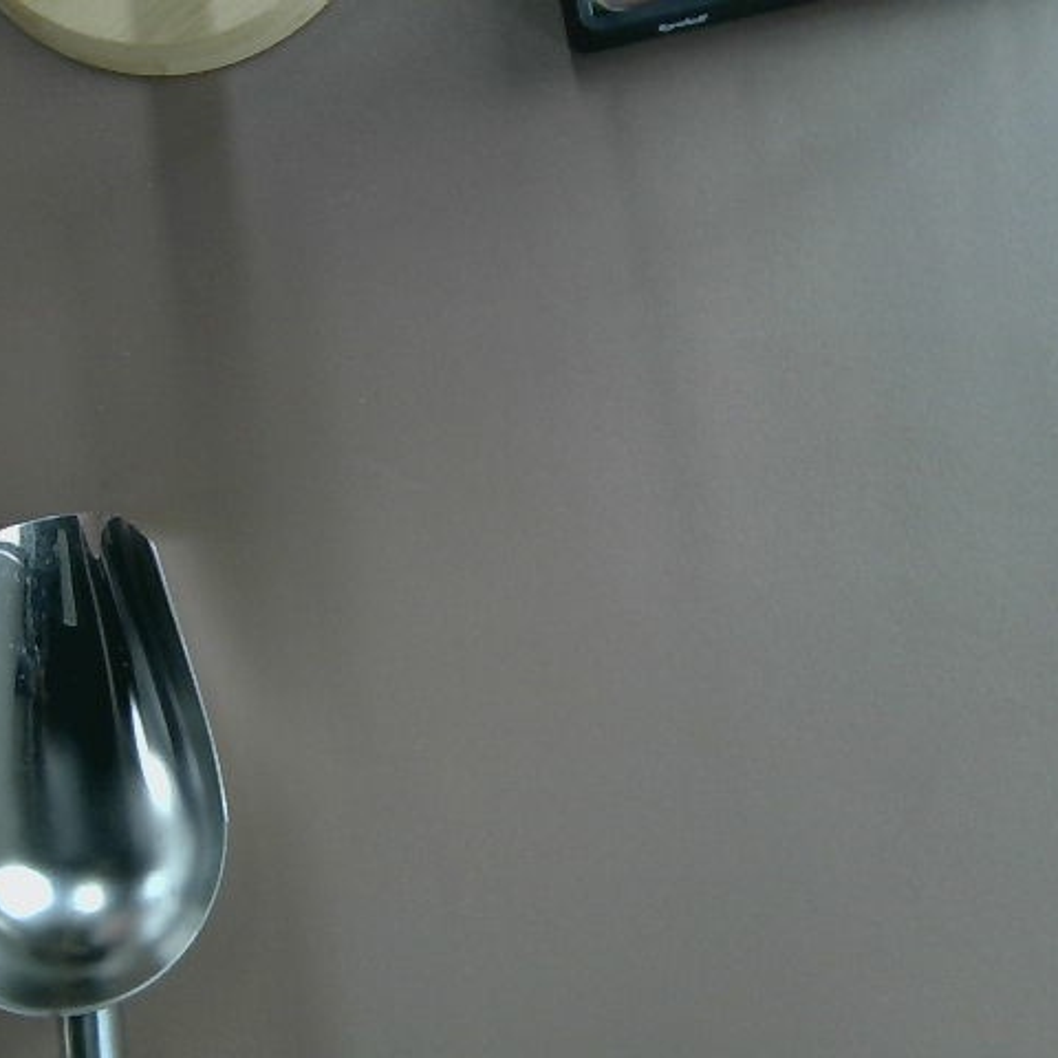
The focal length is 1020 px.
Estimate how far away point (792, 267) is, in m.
0.331
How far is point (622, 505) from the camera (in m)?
0.333
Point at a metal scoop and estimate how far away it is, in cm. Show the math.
Location: (65, 794)
Opposite edges: (46, 1012), (95, 519)
Apparent span = √((95 − 46)² + (1012 − 519)²) = 495 px
Actual span ≈ 14.6 cm
Distance from the camera = focal length × actual span ÷ apparent span = 1020 × 14.6 ÷ 495 = 30.1 cm
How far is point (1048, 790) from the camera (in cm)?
32.9
